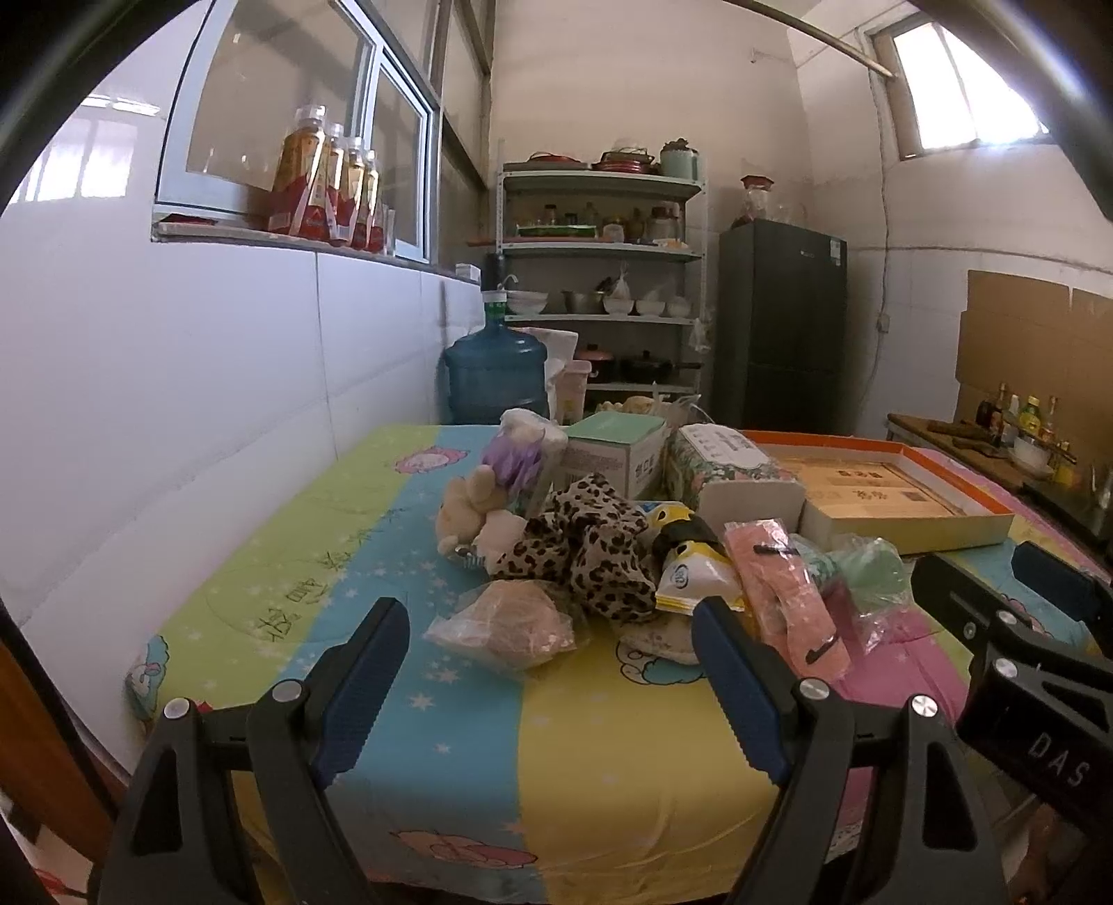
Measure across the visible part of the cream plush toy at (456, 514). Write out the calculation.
True size ≈ 5.6 cm
Edges: (436, 537), (494, 474)
Size in pixels = √((494 - 436)² + (537 - 474)²) = 86 px
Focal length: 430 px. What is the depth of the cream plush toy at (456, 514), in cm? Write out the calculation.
Distance = focal length · true size / size in pixels = 430 · 5.6 / 86 = 28.0 cm
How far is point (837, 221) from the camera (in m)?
1.691
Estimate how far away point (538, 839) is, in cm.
11.9
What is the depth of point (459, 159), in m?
1.411
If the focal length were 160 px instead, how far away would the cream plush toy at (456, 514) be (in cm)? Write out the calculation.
Distance = focal length · true size / size in pixels = 160 · 5.6 / 86 = 10.4 cm
